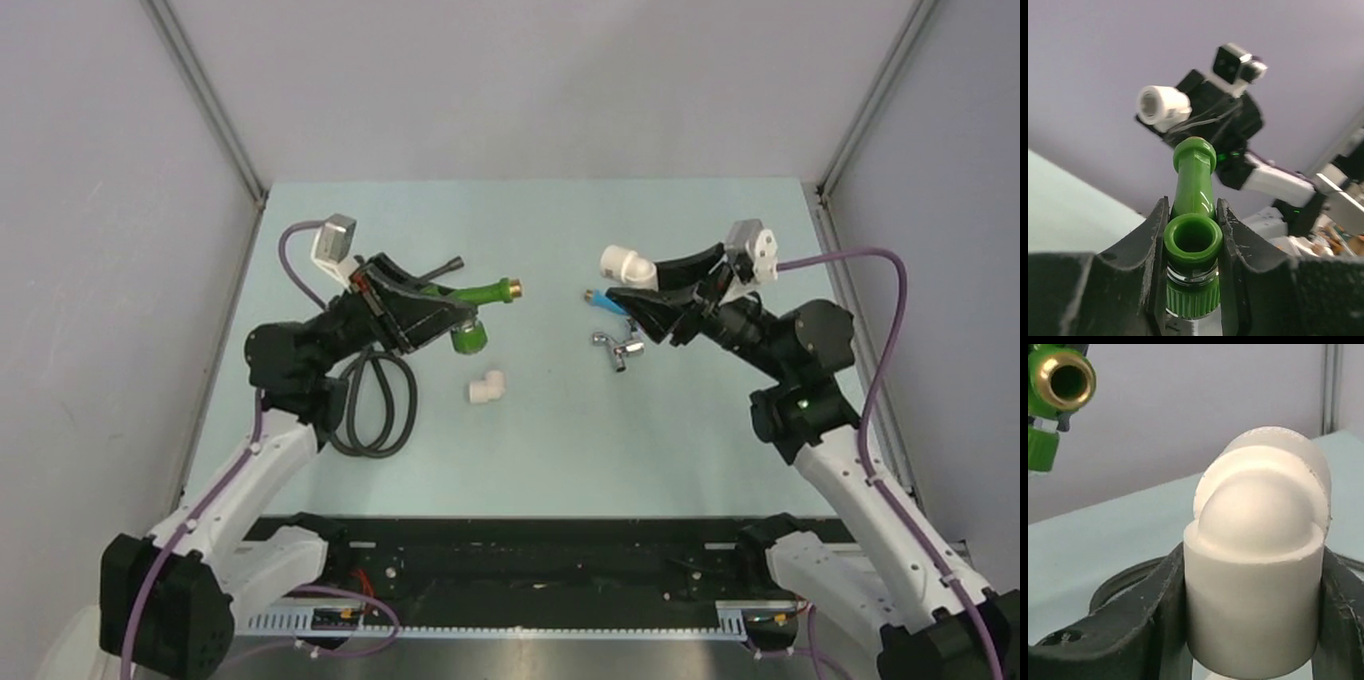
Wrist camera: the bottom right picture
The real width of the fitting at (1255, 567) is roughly 3.2 cm.
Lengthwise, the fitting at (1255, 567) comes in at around 7.0 cm.
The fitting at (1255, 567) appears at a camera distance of 9.6 cm.
